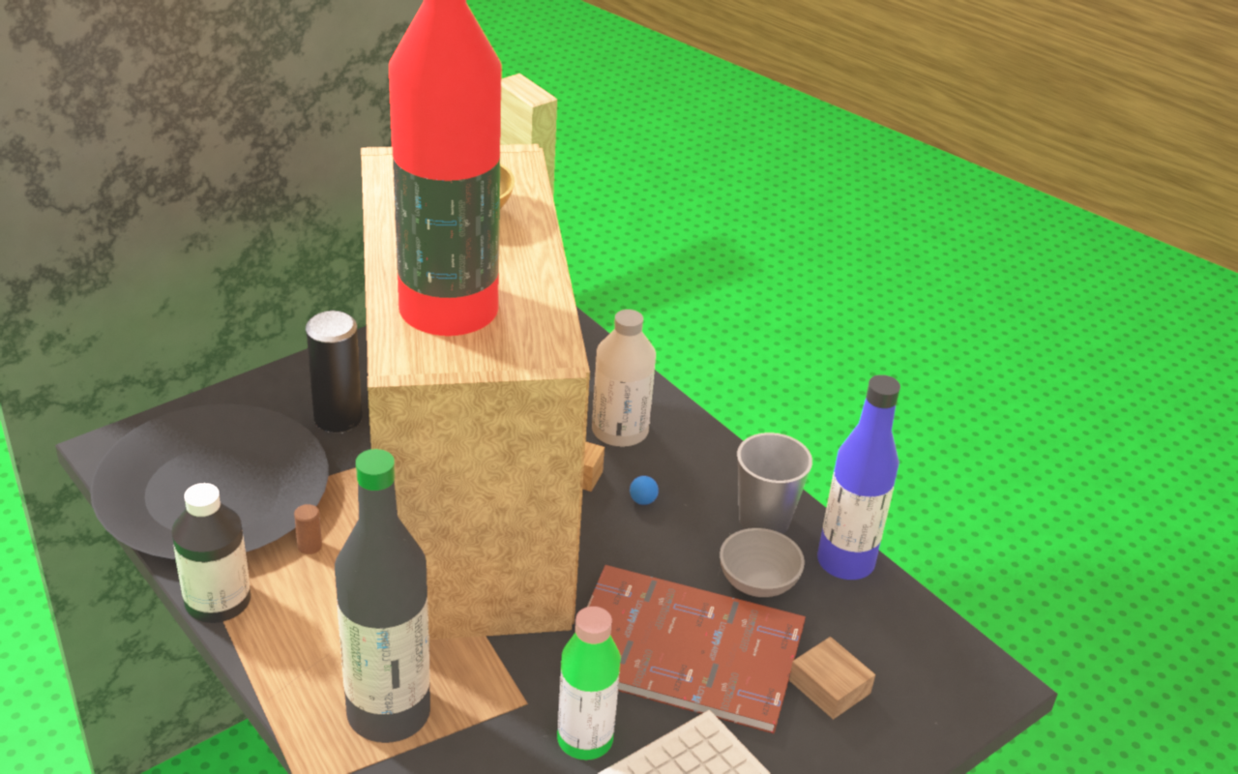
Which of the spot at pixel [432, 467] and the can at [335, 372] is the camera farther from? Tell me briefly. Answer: My answer is the can at [335, 372].
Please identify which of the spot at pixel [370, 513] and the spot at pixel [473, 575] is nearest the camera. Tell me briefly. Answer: The closer one is the spot at pixel [370, 513].
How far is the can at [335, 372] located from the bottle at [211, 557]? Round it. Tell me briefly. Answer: Roughly 0.3 m in a straight line.
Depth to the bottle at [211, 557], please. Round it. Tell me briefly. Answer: Around 1.4 m.
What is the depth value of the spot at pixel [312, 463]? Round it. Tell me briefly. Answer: Around 1.6 m.
